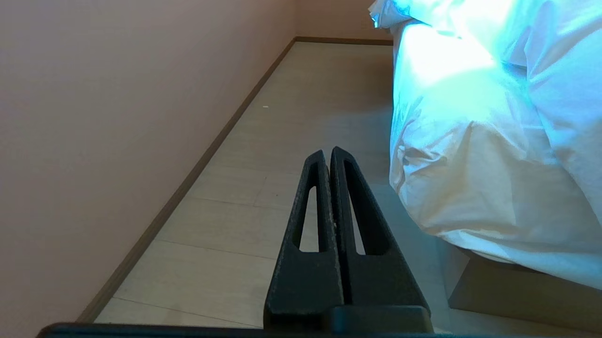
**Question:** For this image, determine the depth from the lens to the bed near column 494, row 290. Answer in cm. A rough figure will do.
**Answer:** It's about 72 cm away.

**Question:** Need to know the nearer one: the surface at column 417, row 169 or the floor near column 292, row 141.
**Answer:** The surface at column 417, row 169, I think.

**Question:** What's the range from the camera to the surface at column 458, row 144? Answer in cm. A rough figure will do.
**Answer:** I'd estimate 47 cm.

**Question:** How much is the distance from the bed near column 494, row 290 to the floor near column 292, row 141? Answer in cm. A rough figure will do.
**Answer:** Approximately 95 cm.

